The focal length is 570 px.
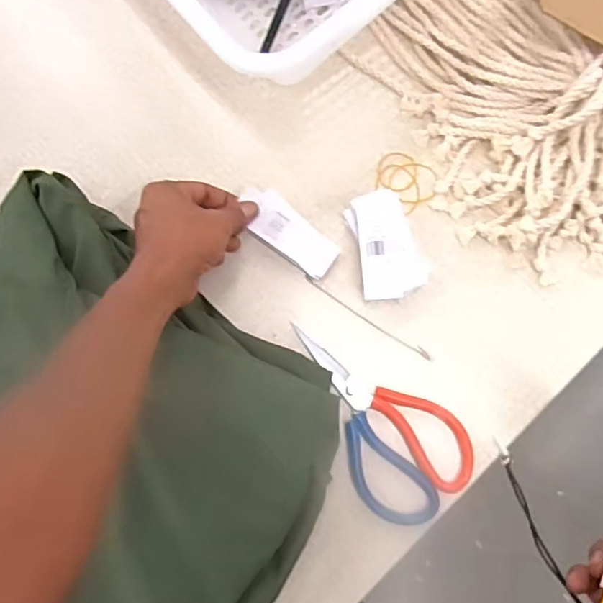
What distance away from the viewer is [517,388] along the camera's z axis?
0.49m

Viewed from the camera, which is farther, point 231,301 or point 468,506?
point 468,506

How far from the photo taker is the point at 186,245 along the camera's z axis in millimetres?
393

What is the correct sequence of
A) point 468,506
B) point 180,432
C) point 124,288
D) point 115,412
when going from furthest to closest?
point 468,506 → point 180,432 → point 124,288 → point 115,412

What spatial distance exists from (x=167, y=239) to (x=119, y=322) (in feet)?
0.24

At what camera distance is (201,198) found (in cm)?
46.6

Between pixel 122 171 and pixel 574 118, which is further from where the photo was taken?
pixel 122 171

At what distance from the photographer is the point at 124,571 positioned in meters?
0.39

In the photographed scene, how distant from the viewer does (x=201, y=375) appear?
0.42m

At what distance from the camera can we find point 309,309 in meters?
0.50

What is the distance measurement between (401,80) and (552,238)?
204mm

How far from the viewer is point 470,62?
512 millimetres

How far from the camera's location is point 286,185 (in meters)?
0.52

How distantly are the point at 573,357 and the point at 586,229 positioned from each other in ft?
0.38

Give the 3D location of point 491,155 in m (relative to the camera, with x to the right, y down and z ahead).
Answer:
(0.175, -0.135, 0.510)

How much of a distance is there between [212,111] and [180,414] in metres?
0.29

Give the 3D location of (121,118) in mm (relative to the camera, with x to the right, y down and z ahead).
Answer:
(-171, -174, 542)

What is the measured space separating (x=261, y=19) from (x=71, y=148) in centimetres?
21.7

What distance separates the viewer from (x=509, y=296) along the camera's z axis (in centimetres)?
49.7

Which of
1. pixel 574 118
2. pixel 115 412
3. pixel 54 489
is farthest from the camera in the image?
pixel 574 118

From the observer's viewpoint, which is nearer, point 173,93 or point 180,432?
point 180,432

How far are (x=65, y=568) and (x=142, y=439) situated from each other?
13.6cm

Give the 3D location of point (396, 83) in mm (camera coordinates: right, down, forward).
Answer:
(90, -206, 528)
